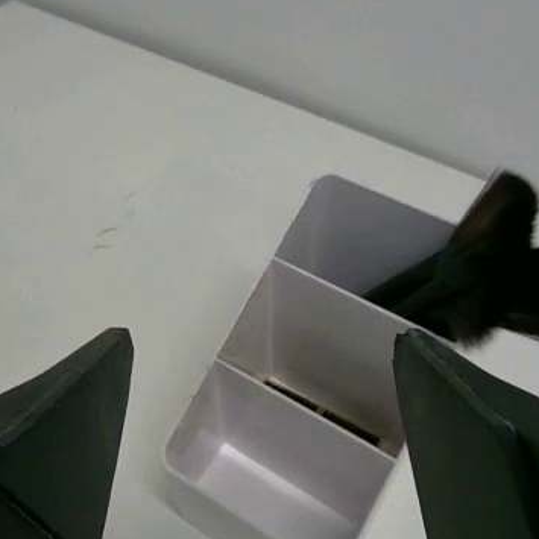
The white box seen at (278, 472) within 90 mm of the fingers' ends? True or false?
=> false
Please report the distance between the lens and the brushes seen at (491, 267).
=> Close to 228 mm.
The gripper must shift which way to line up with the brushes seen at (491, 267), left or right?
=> I'm going with right.
